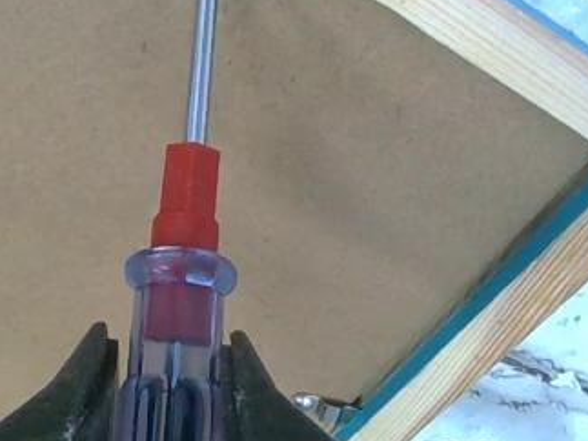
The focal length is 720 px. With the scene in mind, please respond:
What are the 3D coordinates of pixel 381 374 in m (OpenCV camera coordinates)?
(0.028, 0.050, 0.232)

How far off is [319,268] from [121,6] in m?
0.09

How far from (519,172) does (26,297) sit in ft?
0.50

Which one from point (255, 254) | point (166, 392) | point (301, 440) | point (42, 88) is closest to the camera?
point (301, 440)

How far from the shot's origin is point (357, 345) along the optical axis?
0.23 meters

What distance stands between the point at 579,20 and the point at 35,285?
0.17m

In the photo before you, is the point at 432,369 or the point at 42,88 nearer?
the point at 42,88

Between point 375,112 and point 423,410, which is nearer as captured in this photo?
point 375,112

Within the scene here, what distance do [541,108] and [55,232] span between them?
13.8 centimetres

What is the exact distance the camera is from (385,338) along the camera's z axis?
0.23 m

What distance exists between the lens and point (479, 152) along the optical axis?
192 mm

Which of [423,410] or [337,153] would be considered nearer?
[337,153]

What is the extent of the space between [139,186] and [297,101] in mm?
51

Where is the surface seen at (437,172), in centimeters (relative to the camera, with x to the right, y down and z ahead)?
(3.7, -1.3, 19.5)

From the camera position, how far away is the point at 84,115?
0.621ft

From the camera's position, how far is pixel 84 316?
0.22 metres

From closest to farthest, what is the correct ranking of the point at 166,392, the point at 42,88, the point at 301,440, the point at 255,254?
the point at 301,440, the point at 166,392, the point at 42,88, the point at 255,254

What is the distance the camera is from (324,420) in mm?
239

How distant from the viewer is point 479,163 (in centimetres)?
19.3

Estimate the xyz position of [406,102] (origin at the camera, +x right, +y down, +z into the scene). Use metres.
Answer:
(0.028, -0.029, 0.186)

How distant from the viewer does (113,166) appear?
7.75 inches

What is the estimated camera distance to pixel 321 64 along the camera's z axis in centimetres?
18.2
